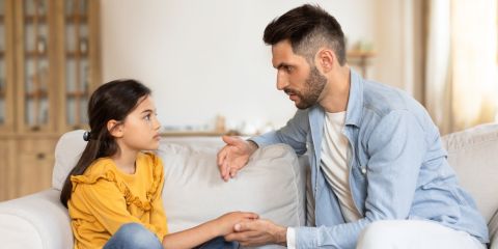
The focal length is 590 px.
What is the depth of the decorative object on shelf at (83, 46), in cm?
489.1
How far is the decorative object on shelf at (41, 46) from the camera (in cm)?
487.9
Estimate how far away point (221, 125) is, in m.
4.82
